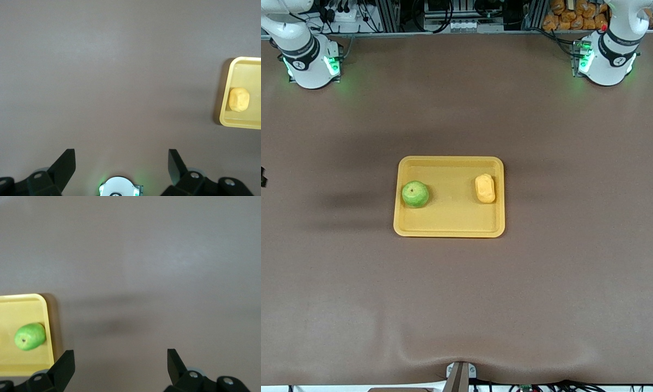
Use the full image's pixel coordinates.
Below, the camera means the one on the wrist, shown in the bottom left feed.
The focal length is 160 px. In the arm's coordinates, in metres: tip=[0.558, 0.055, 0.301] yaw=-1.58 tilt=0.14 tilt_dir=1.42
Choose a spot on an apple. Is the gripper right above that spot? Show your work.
Apple: at (29, 336)
Where the gripper would land: (140, 304)
Offset right in the picture: about -0.307 m
Offset up in the picture: about -0.083 m
Picture right, in the arm's axes = (cos(yaw), sin(yaw)) = (cos(-1.58), sin(-1.58)) = (-0.009, -1.000)
Picture up, in the arm's axes = (-sin(yaw), cos(yaw)) = (1.000, -0.009)
Move = offset right * picture right + offset up * picture up = -0.307 * (-0.009, -1.000) + (-0.083) * (1.000, -0.009) = (-0.080, 0.308) m
New position = tip + move = (0.558, 0.055) + (-0.080, 0.308) = (0.478, 0.363) m
Distance to move = sqrt((-0.080)^2 + 0.308^2) = 0.318 m
Lined up (within 0.02 m)? 0.318 >= 0.02, so no
